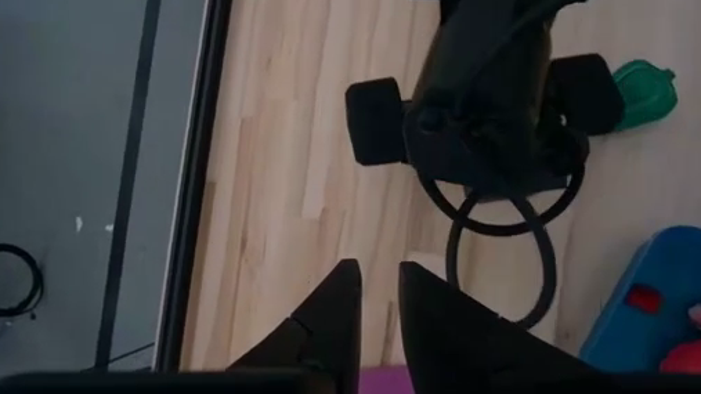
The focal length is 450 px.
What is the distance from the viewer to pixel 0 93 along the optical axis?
6.743 feet

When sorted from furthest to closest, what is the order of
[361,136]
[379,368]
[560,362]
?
[379,368] → [361,136] → [560,362]

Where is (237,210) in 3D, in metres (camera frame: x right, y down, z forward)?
(-0.129, 0.016, 0.505)

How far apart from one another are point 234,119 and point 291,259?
0.18 metres

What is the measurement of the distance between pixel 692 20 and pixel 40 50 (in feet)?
7.82

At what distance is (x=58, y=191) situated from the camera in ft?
6.04

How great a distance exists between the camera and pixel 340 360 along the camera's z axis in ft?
0.20

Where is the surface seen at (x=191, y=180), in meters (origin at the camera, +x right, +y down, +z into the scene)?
(-0.187, -0.019, 0.520)

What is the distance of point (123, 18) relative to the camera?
1818mm

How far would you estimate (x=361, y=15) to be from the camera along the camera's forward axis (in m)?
0.48

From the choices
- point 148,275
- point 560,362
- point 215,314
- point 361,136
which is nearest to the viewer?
point 560,362

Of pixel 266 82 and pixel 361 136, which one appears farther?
pixel 266 82

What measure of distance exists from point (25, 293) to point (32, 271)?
0.11 metres

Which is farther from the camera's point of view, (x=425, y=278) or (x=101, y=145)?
(x=101, y=145)

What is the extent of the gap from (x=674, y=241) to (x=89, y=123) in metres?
2.01

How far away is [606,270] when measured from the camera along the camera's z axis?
0.37 meters

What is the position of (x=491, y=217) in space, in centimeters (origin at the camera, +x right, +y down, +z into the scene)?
(12.7, 1.9, 40.7)

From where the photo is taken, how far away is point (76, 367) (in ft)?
5.59

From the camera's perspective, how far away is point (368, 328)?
437 millimetres

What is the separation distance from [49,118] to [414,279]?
7.497ft

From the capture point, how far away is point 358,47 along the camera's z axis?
47.4cm

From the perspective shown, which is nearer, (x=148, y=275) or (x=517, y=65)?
(x=517, y=65)

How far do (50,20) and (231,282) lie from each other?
2.12 meters
